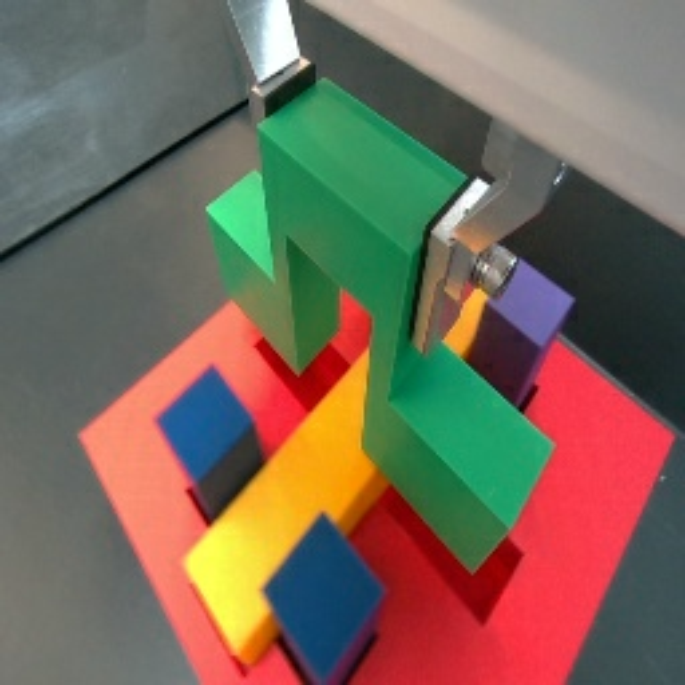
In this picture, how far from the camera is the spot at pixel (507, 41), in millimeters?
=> 67 mm.
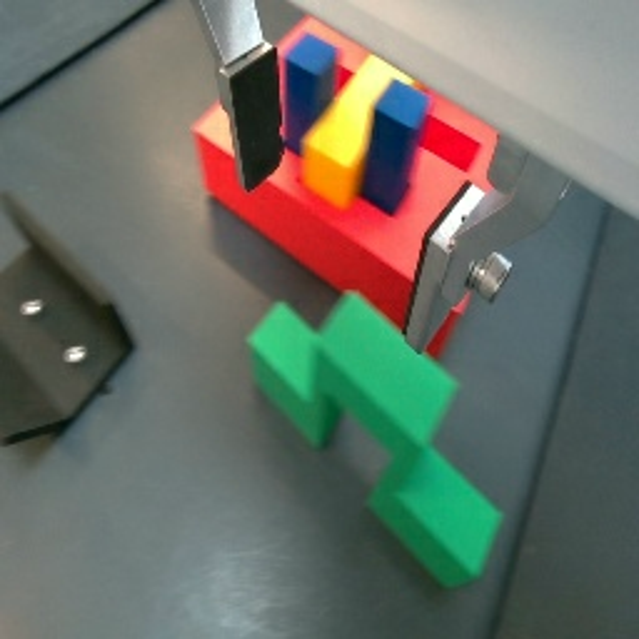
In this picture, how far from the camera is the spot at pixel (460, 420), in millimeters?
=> 278 mm.
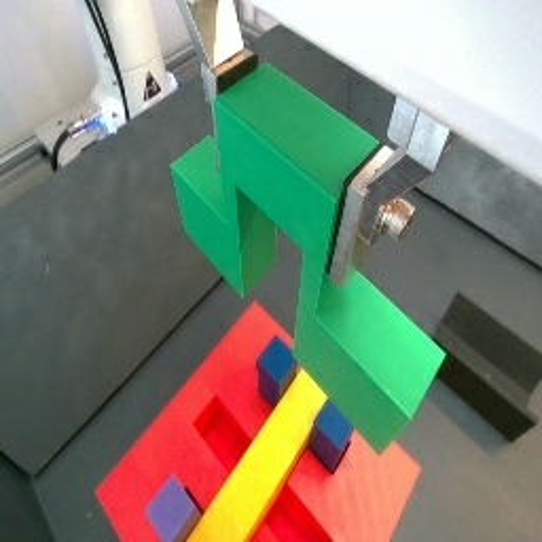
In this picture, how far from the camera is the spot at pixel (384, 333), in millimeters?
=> 163 mm.
